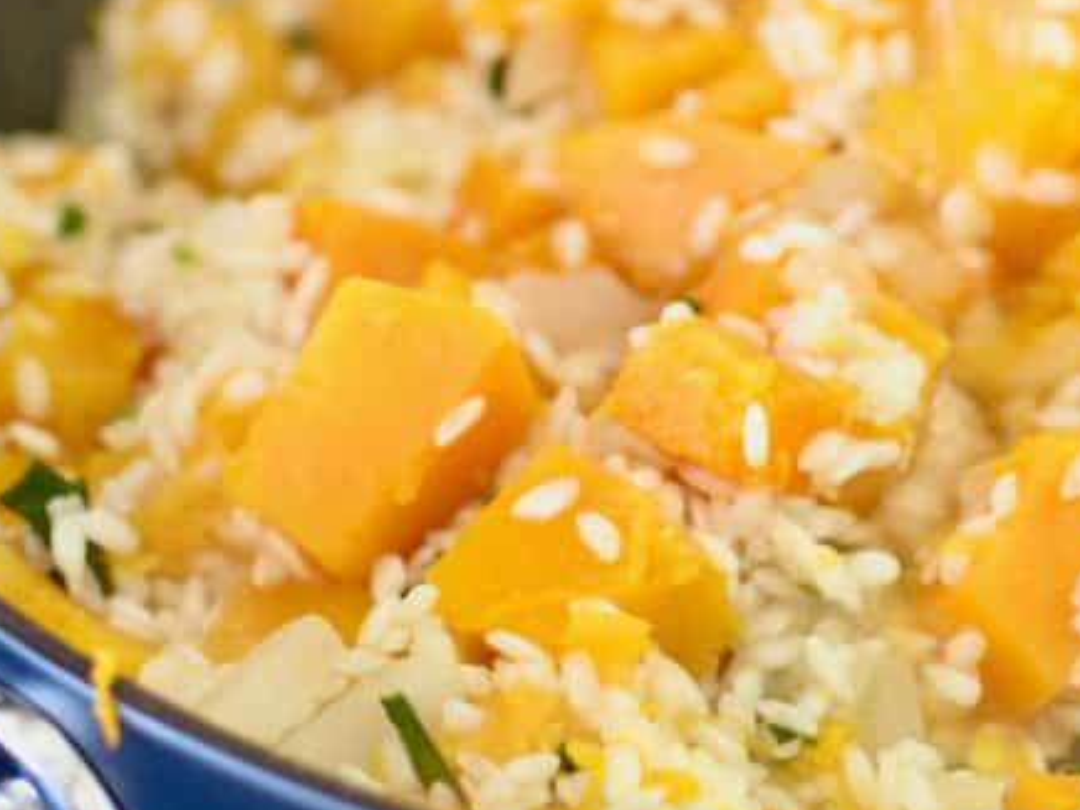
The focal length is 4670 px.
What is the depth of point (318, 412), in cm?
33.8
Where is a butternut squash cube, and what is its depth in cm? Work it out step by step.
Location: (385, 424)
Endpoints: (276, 528), (496, 318)
Apparent size = sqrt((496 - 276)^2 + (528 - 318)^2) = 304 px
Actual size: about 2.2 cm
Depth = focal length * actual size / apparent size = 4670 * 2.2 / 304 = 33.8 cm
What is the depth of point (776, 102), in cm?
37.5
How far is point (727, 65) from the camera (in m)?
0.385
